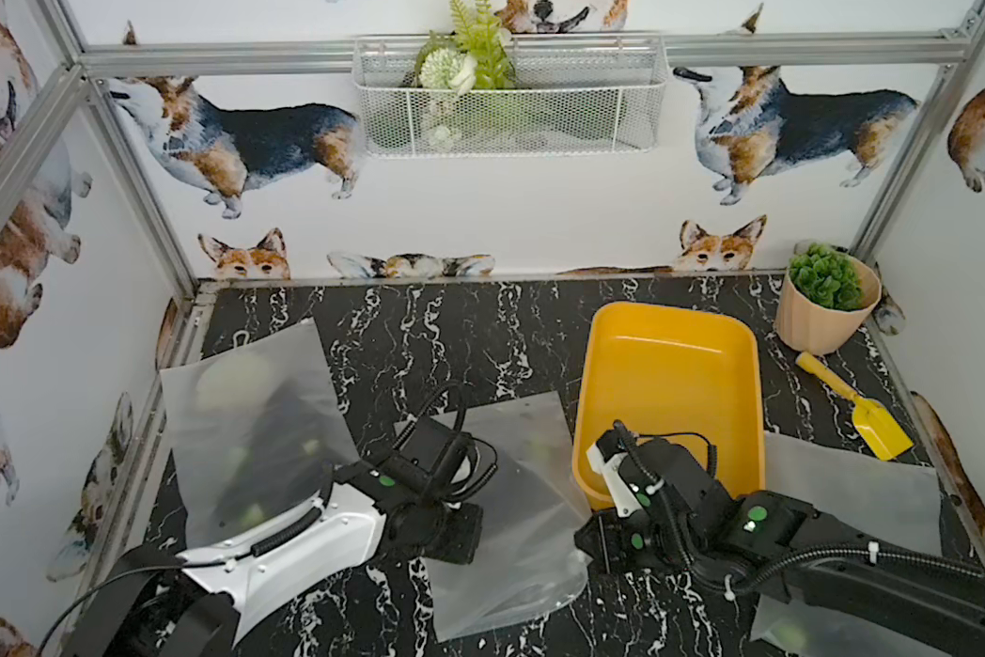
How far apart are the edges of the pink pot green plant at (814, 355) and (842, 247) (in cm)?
17.3
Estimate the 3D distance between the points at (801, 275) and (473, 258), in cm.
54.1
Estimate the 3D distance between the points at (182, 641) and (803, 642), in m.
0.69
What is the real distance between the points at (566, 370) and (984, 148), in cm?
65.5
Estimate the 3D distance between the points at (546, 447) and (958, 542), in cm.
55.5
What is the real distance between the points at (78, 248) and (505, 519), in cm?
67.6
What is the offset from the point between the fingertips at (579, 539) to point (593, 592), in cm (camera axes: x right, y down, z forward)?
2.6, 8.7, 6.7
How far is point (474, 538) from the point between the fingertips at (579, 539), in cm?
12.9
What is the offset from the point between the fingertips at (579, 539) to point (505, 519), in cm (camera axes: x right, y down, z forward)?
-8.5, 0.2, 10.0
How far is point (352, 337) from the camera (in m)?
1.16
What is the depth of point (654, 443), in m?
0.67
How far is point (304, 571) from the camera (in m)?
0.54
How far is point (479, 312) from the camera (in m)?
1.20
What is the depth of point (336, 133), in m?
1.05
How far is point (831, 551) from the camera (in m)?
0.55
